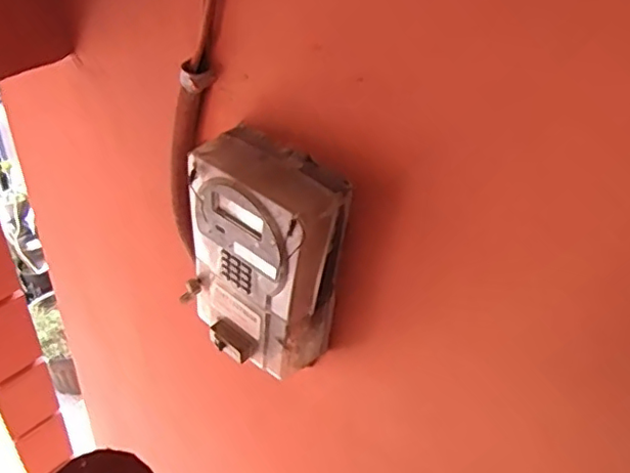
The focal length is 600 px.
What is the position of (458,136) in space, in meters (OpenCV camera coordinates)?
(0.097, -0.067, 0.417)

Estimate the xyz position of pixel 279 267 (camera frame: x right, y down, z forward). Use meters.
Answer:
(-0.029, 0.025, 0.484)

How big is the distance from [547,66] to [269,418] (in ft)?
2.968

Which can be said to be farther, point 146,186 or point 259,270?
point 146,186

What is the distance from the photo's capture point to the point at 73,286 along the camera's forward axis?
3.390 ft

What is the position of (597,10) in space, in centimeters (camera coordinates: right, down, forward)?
(16.1, -12.9, 36.1)

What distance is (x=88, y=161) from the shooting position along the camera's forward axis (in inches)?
34.88

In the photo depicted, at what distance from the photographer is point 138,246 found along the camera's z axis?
3.307 ft

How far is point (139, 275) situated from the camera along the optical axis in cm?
104.5

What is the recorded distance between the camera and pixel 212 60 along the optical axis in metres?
0.509

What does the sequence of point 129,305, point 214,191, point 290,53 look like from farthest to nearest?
point 129,305 > point 214,191 > point 290,53

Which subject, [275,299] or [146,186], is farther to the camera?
[146,186]

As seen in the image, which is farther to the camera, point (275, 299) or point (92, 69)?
point (92, 69)

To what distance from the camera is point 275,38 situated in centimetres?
45.2

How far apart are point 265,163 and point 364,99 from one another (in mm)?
100

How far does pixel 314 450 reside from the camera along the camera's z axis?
111.6cm

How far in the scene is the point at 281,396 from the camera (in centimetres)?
113.0

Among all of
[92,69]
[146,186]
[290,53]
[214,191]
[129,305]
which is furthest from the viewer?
[129,305]

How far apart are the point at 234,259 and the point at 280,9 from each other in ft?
0.681

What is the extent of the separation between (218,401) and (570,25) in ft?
3.116

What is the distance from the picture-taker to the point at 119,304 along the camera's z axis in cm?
107.0

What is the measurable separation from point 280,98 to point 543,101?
0.643 ft

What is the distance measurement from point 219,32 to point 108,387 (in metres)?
0.869
